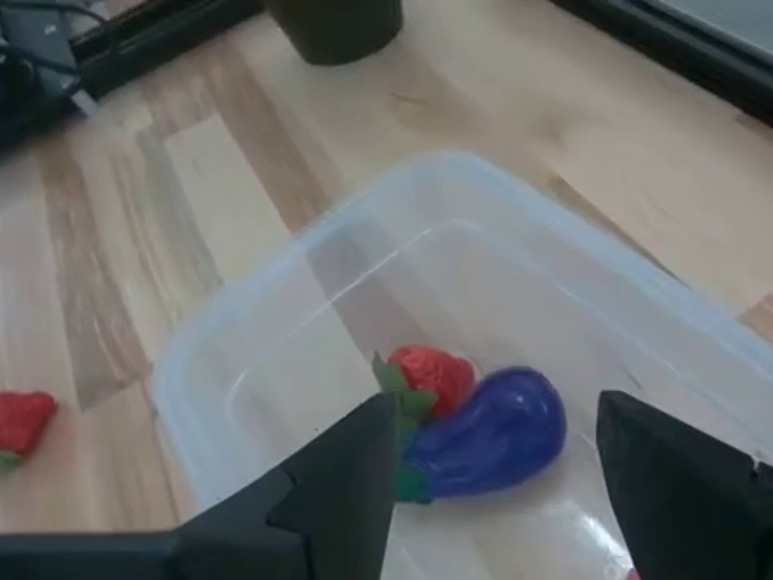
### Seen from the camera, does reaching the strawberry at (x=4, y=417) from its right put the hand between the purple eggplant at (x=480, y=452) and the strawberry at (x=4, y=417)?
yes

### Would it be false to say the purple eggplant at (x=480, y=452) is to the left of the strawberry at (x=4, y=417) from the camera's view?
yes

